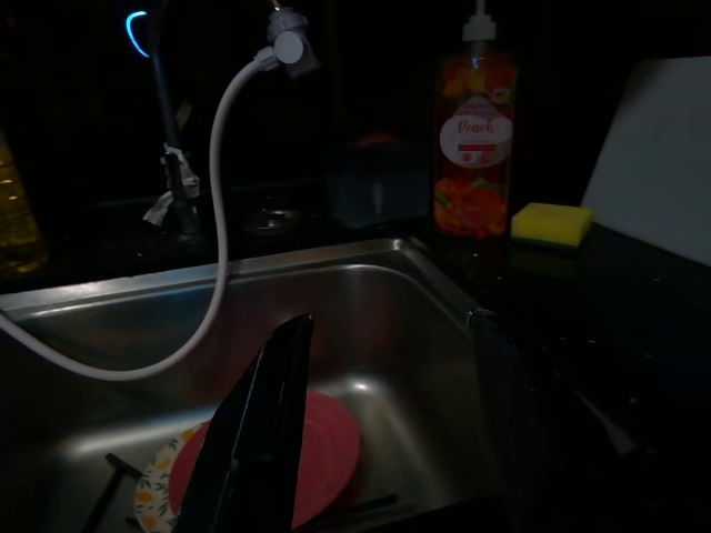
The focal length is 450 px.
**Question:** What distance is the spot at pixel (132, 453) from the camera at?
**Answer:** It's 534 mm away.

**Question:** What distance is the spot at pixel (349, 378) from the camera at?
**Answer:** It's 594 mm away.

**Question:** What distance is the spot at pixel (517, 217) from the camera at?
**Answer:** It's 507 mm away.

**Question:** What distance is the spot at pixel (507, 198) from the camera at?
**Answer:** It's 510 mm away.

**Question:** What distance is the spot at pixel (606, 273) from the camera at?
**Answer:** It's 430 mm away.

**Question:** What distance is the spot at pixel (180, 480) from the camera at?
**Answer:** It's 482 mm away.

